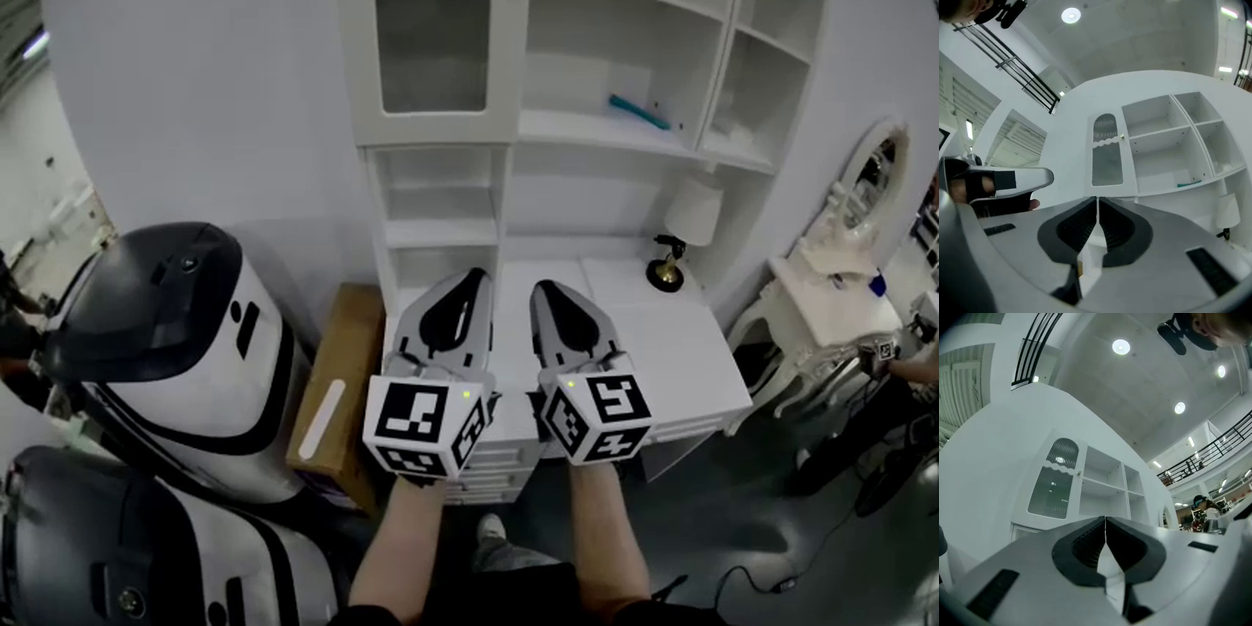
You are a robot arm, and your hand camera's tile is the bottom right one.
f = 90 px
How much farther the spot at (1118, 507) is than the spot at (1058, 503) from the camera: 30.2 centimeters.
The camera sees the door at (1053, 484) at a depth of 46.9 centimeters.
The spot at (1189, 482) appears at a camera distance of 290.1 centimeters.
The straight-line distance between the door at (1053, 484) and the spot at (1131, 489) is 84.0 centimeters.
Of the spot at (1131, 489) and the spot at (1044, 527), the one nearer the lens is the spot at (1044, 527).
